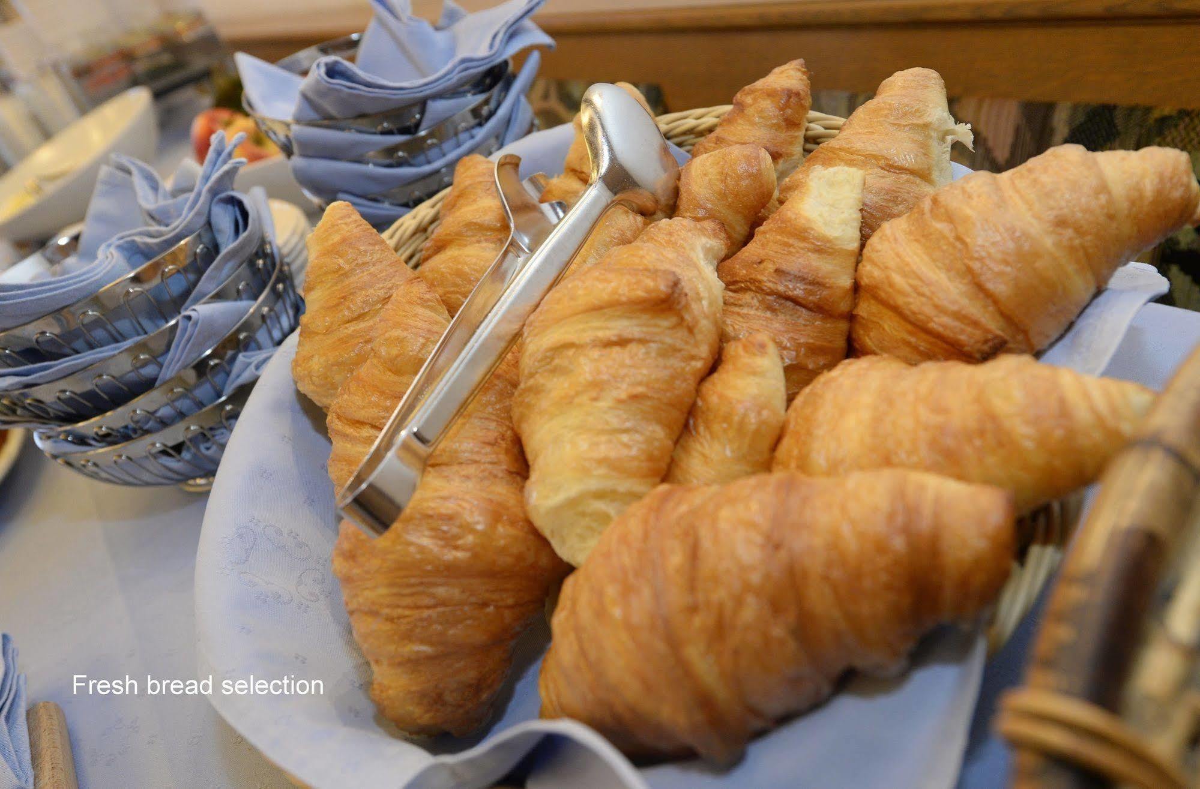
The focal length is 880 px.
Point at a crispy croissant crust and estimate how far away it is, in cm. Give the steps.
Position in the image: (762, 600)
Endpoints: (539, 683), (1011, 513)
Span in the image = √((1011 - 539)² + (683 - 513)²) = 502 px
Actual span ≈ 14.0 cm
Distance = focal length × actual span / span in the image = 880 × 14.0 / 502 = 24.5 cm
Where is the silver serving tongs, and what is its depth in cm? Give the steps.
Position in the image: (510, 299)
Endpoints: (352, 518), (643, 108)
Span in the image = √((643 - 352)² + (518 - 108)²) = 503 px
Actual span ≈ 19.2 cm
Distance = focal length × actual span / span in the image = 880 × 19.2 / 503 = 33.6 cm
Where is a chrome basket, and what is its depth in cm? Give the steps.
Position in the image: (390, 117)
Endpoints: (244, 108), (493, 110)
Span in the image = √((493 - 244)² + (110 - 108)²) = 249 px
Actual span ≈ 15.0 cm
Distance = focal length × actual span / span in the image = 880 × 15.0 / 249 = 53.0 cm
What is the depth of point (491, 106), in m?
0.550
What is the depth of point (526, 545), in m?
0.319
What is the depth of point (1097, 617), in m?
0.183
